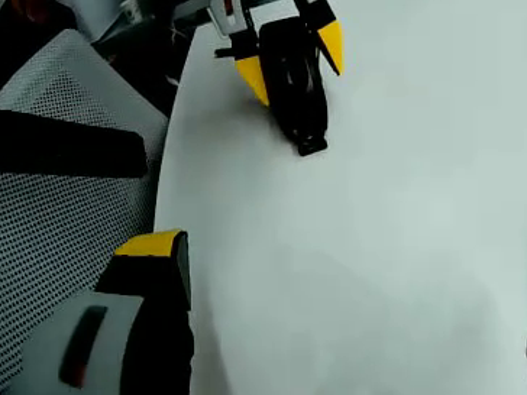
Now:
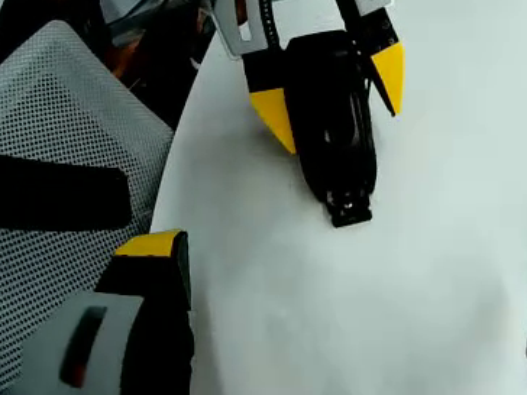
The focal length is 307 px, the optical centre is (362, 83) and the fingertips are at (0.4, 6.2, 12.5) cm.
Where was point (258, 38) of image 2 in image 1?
[240, 22]
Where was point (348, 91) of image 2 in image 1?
[303, 56]
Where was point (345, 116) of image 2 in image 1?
[303, 69]
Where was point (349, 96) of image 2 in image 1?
[305, 59]
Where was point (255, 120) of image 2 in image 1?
[237, 91]
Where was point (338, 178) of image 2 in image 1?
[301, 119]
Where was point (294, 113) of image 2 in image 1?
[268, 72]
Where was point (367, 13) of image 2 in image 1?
[312, 1]
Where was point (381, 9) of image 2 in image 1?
out of view
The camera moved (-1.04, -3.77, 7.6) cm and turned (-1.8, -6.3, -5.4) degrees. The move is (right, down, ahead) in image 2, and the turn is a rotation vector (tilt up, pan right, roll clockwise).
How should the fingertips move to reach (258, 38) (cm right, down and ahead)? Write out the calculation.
In image 1: (240, 22)
Lens distortion: too large to triangulate
Depth by eye ≈ 16.0 cm
Right of the camera ≈ -5.7 cm
Down from the camera ≈ -2.5 cm
From the fingertips = (right, down, depth) − fingertips = (-5.7, -2.5, 16.0) − (0.4, 6.2, 12.5) = (-6.1, -8.7, 3.5) cm
Between the fingers? no
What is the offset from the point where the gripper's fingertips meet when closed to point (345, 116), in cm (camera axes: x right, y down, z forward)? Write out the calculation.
In image 1: (303, 69)
Lens distortion: small
Without the rotation = (303, 69) rotated by (1.8, 6.3, 5.4) degrees = (339, 56)
Disparity in y = 56 − 116 = -60 px
Pixels from centre = 56 − 83 = -27 px
Depth = (focal length × move down − pixels from centre × move ahead) ÷ disparity = (307 × (-3.77) − (-27) × 7.6) ÷ (-60) = (-1157.39 − (-205.2)) ÷ (-60) = -952.19 ÷ (-60) = 15.9 cm
Right of the camera = (x − centre x) × depth ÷ focal length = (345 − 362) × 15.9 ÷ 307 = -0.9 cm
Down from the camera = (y − centre y) × depth ÷ focal length = (116 − 83) × 15.9 ÷ 307 = 1.7 cm
From the fingertips = (right, down, depth) − fingertips = (-0.9, 1.7, 15.9) − (0.4, 6.2, 12.5) = (-1.3, -4.5, 3.4) cm
Between the fingers? no
